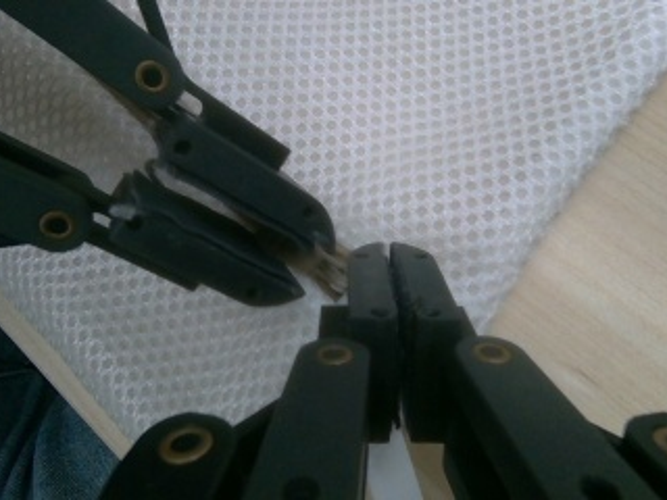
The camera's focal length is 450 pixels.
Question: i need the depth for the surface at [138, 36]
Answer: Looking through the camera, the surface at [138, 36] is about 7.6 centimetres away.

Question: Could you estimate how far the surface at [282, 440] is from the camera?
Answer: The scene depth at the surface at [282, 440] is 5.0 centimetres.

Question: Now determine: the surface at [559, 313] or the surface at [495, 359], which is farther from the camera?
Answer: Comparing the surface at [495, 359] and the surface at [559, 313], the more distant object is the surface at [559, 313].

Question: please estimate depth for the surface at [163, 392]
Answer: The surface at [163, 392] lies at roughly 11.2 centimetres from the camera.

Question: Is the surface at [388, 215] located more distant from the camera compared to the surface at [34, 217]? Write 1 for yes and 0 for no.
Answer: 1

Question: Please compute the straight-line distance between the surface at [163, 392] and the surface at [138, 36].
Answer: The estimated distance from the surface at [138, 36] to the surface at [163, 392] is 8.0 centimetres.

